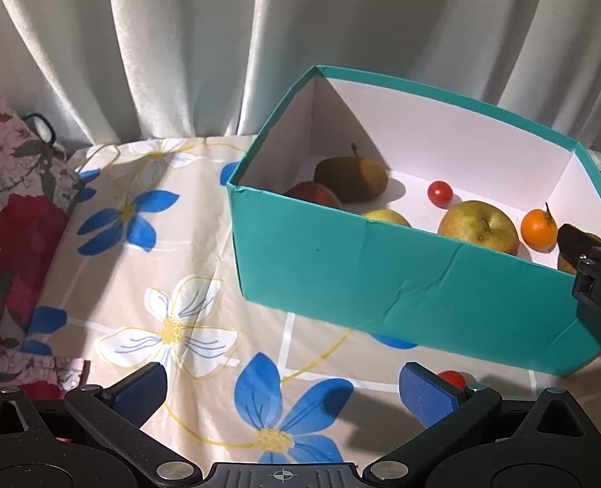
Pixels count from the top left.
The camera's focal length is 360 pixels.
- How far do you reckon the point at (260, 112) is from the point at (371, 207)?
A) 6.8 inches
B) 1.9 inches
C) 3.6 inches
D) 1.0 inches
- A)
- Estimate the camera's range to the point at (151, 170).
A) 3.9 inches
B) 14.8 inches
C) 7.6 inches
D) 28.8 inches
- B)
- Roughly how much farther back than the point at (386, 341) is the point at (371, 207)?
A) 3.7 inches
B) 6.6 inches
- A)
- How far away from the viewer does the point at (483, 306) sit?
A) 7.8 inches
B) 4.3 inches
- A)
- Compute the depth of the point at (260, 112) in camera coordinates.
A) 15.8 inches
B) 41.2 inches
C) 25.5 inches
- A)
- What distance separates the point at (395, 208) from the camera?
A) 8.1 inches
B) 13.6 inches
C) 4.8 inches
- B)
